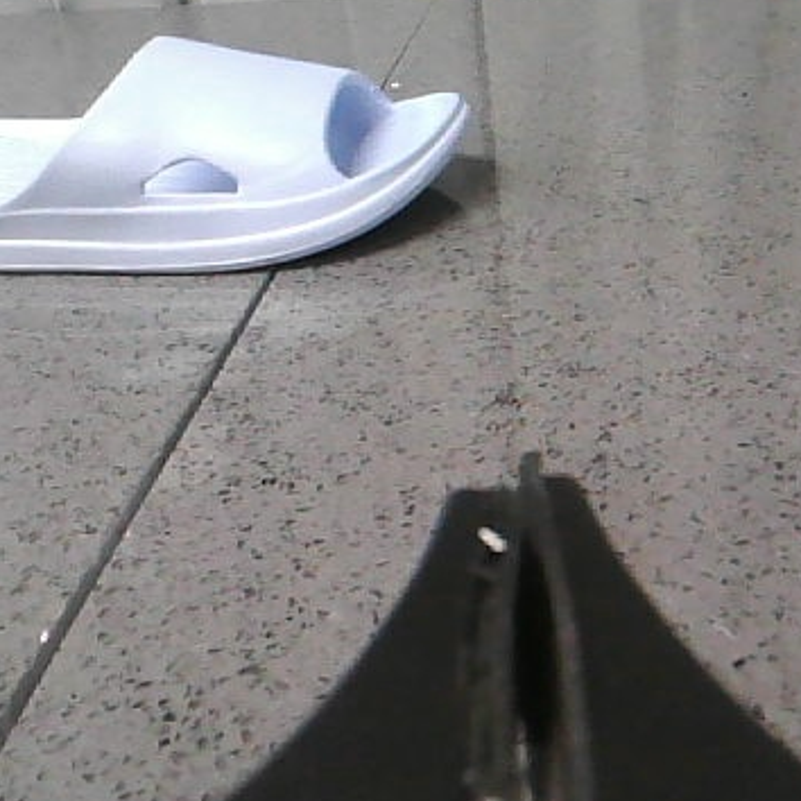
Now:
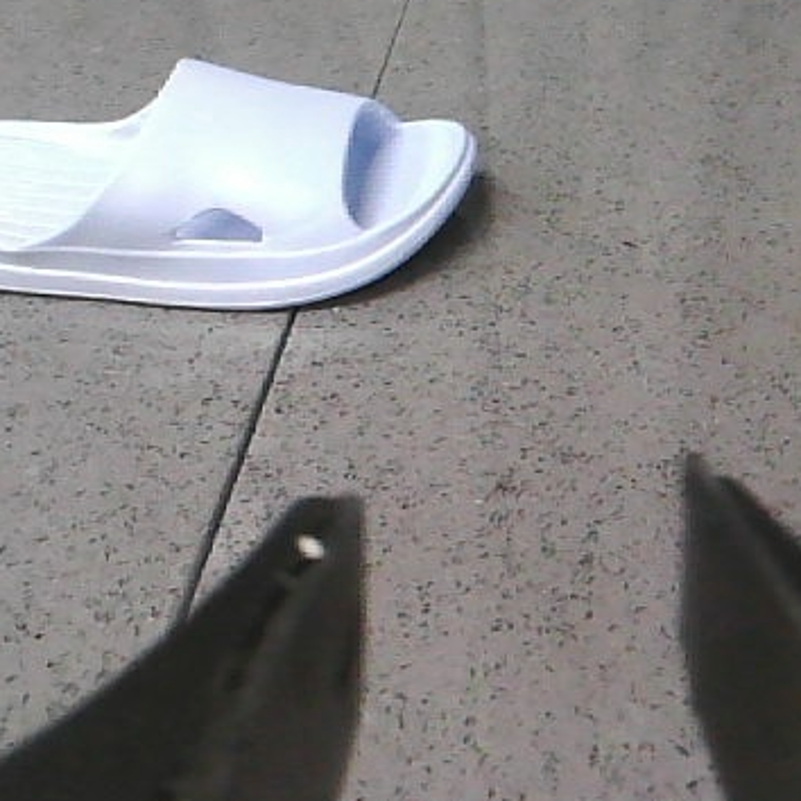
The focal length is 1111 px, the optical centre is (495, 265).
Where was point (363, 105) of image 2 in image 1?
[348, 75]
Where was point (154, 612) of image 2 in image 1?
[89, 529]
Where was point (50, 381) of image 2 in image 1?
[1, 339]
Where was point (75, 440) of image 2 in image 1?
[20, 386]
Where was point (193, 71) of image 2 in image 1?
[165, 47]
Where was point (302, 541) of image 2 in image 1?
on the gripper
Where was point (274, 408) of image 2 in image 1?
[245, 348]
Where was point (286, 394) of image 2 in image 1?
[259, 337]
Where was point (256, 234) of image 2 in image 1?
[232, 184]
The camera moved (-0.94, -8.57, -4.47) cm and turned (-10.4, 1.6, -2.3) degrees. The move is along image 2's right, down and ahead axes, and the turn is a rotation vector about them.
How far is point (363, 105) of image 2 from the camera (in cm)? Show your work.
Same point in image 1: (348, 75)
Lens distortion: small
Corrected for the turn = (348, 75) rotated by (10.4, -1.6, 2.3) degrees = (320, -150)
Parallax in y = -150 - 105 = -255 px
Pixels from centre = -150 - 265 = -415 px
Depth = (focal length * move down - pixels from centre * move ahead) / parallax = (1111 * (-8.57) - (-415) * (-4.47)) / (-255) = (-9521.27 - 1855.05) / (-255) = -11376.32 / (-255) = 44.6 cm
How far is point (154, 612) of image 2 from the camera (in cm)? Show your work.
Same point in image 1: (89, 529)
Lens distortion: small
Corrected for the turn = (89, 529) rotated by (10.4, -1.6, 2.3) degrees = (58, 308)
Parallax in y = 308 - 612 = -304 px
Pixels from centre = 308 - 265 = 43 px
Depth = (focal length * move down - pixels from centre * move ahead) / parallax = (1111 * (-8.57) - 43 * (-4.47)) / (-304) = (-9521.27 - (-192.21)) / (-304) = -9329.06 / (-304) = 30.7 cm
